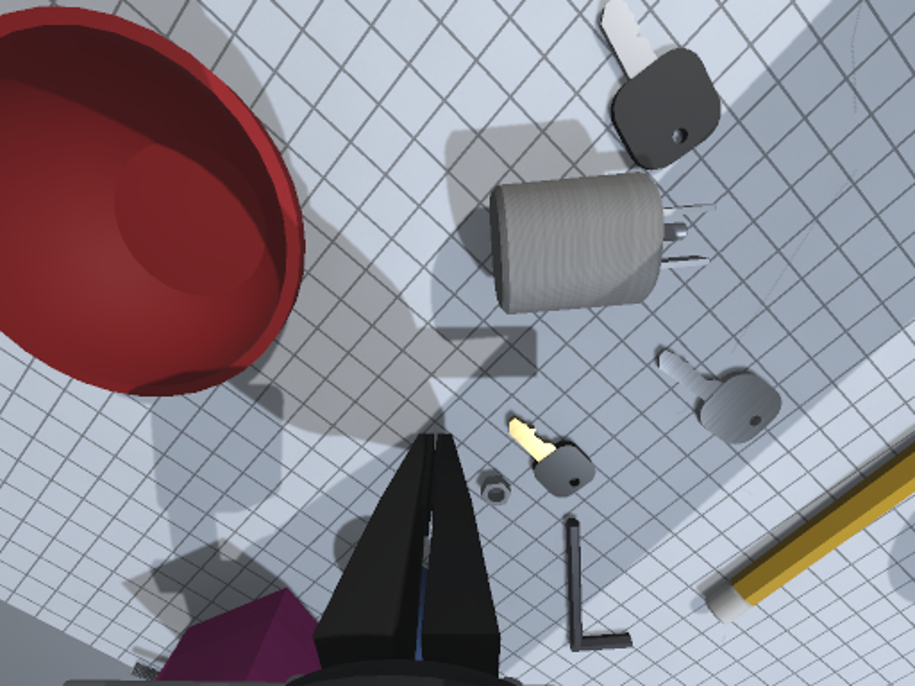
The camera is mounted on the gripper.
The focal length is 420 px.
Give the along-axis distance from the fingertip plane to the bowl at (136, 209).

Approximately 1.0 centimeters.

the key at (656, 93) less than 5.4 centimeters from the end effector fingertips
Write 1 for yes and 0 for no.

0

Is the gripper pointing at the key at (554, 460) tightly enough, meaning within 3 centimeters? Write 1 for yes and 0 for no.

0

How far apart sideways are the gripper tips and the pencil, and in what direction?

Right 14.0 centimeters.

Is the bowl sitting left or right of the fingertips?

Left.

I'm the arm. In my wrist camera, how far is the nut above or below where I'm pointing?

Down 2.3 centimeters.

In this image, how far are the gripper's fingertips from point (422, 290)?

Approximately 5.5 centimeters.

